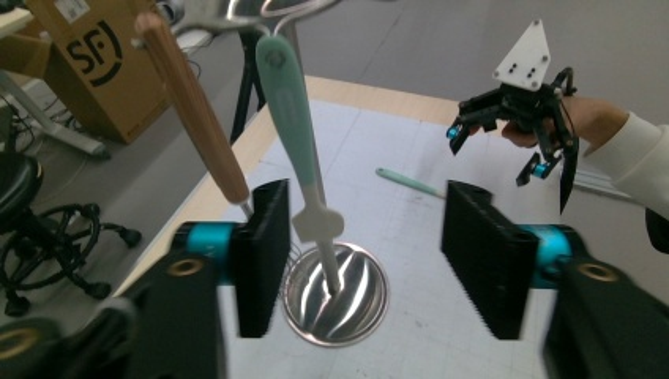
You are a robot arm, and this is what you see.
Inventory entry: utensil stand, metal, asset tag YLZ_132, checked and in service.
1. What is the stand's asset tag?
YLZ_132
2. Which of these is closer to the viewer: the surface at column 70, row 37 or the wooden-handled utensil near column 193, row 111?
The wooden-handled utensil near column 193, row 111 is closest.
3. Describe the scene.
Utensils with wooden and green handles hang from a metal stand over a white-topped table, with a black gripper's jaws in the foreground. Another green-handled item lies on the table, and a person's hand holds a second black gripper at the right. A cardboard box and a black wheeled stool are on the left.
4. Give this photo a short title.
Utensils Hanging Above a Worktable
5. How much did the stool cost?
The photo can't tell me what the stool cost.
